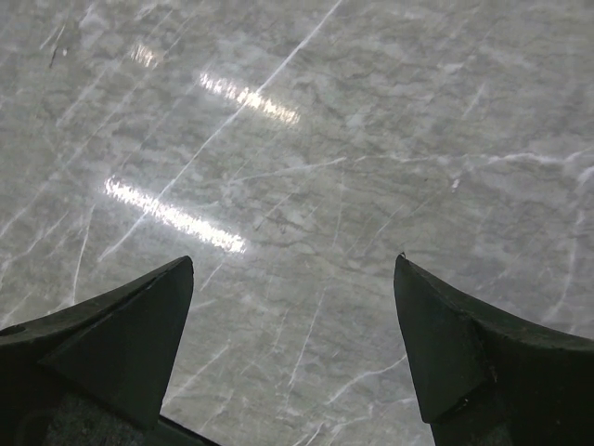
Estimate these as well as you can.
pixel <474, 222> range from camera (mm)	269
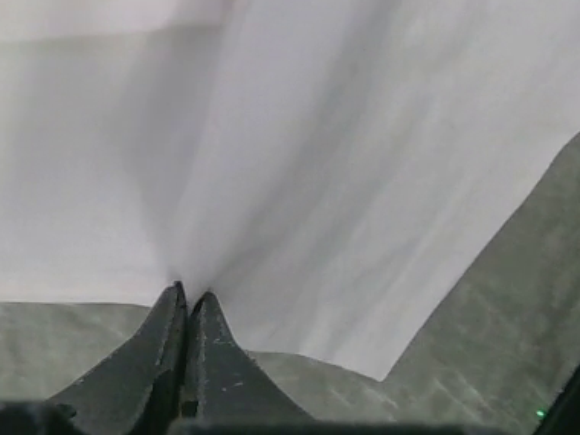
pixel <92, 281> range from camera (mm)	224
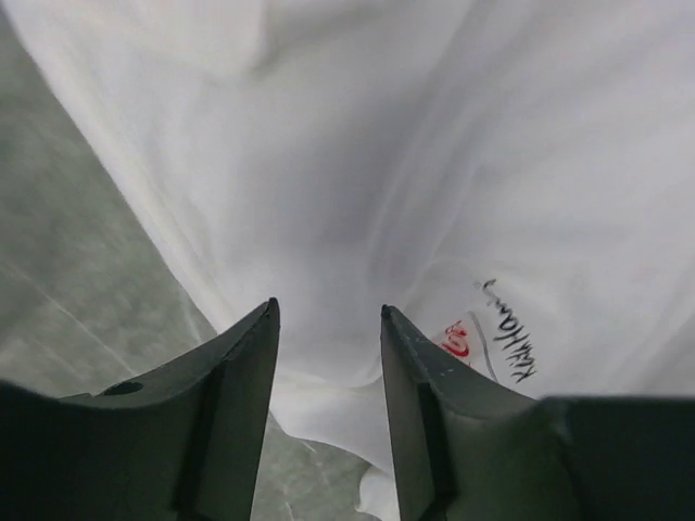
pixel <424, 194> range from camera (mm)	174
